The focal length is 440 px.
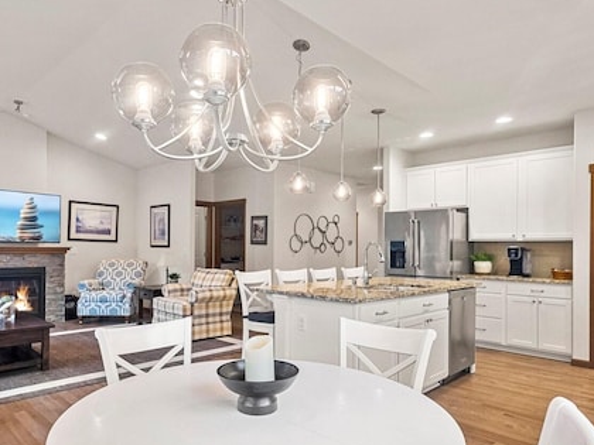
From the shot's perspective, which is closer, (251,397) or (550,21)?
(251,397)

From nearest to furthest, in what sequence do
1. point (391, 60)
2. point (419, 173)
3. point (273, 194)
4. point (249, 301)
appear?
point (391, 60)
point (249, 301)
point (419, 173)
point (273, 194)

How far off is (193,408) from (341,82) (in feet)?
5.42

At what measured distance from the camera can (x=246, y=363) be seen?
1.22 m

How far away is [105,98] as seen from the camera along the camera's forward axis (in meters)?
5.36

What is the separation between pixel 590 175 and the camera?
15.8 feet

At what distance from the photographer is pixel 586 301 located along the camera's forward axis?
474 cm

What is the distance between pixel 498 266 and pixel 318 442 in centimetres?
550

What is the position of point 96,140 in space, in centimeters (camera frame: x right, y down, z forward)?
(-326, -133, 703)

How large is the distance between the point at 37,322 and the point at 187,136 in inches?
101

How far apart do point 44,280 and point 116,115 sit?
9.34ft

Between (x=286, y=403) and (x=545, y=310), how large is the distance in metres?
4.59

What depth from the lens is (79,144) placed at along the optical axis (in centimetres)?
740

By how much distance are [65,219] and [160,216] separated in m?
1.57

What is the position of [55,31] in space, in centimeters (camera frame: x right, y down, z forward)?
(-216, -170, 389)

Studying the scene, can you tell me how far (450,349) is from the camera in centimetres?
396

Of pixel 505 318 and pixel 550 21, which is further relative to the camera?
pixel 505 318

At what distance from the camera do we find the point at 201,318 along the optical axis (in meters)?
5.51

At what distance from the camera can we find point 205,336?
557cm

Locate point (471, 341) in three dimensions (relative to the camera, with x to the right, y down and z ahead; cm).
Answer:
(164, 113, 430)

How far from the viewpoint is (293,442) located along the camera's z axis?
40.1 inches

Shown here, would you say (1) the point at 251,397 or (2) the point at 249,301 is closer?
(1) the point at 251,397

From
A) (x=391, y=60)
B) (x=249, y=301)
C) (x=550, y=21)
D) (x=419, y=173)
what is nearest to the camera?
(x=550, y=21)
